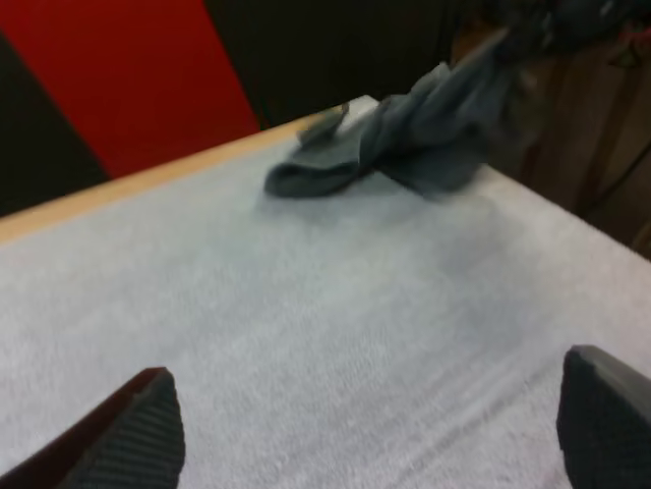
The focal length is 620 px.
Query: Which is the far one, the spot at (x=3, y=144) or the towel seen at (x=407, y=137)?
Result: The spot at (x=3, y=144).
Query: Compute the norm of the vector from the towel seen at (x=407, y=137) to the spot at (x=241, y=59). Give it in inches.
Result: 18.8 inches.
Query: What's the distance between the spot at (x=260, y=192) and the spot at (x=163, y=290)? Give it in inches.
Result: 7.6 inches.
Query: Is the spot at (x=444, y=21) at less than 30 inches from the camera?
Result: No.
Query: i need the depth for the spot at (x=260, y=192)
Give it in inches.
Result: 29.5 inches.
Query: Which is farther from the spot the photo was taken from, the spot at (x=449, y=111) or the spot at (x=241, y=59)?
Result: The spot at (x=241, y=59).
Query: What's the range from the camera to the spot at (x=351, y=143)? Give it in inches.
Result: 30.5 inches.
